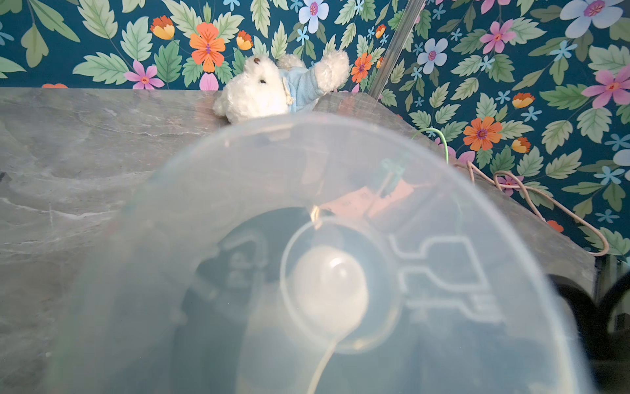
Between the point at x=60, y=308 and the point at x=79, y=182, the more distant from the lens is the point at x=79, y=182.
As the crow flies, the point at x=174, y=57 to the point at x=481, y=137 is 76.9 cm.
The point at x=257, y=34 and the point at x=434, y=62 differ in depth, and the closer of them is the point at x=257, y=34.
